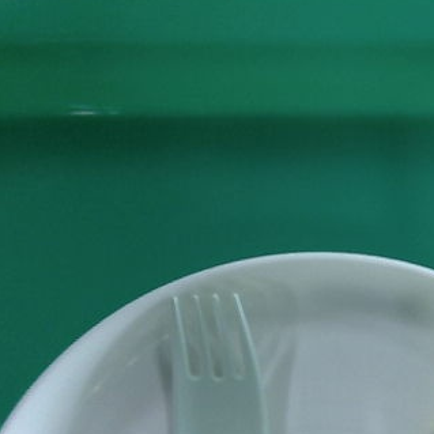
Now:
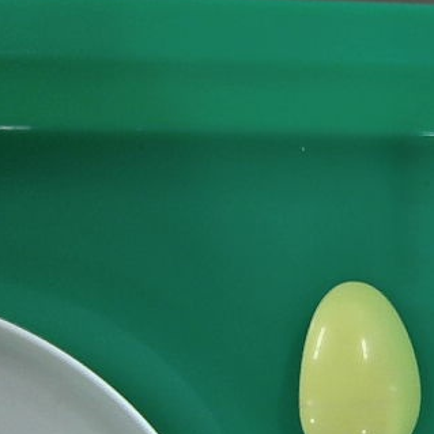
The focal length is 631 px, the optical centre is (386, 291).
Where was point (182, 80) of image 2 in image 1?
out of view
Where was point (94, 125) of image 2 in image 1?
out of view
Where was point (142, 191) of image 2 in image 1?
out of view
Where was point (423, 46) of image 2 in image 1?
out of view
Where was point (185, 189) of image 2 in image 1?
out of view
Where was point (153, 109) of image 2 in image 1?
out of view
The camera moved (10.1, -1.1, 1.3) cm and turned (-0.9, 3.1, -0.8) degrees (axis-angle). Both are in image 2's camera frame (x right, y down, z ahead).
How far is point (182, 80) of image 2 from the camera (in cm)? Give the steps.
Match in image 1: out of view, so can't triangulate
Depth by eye ≈ 14.8 cm
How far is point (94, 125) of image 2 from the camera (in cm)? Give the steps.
Match in image 1: out of view, so can't triangulate
Depth by eye ≈ 16.6 cm
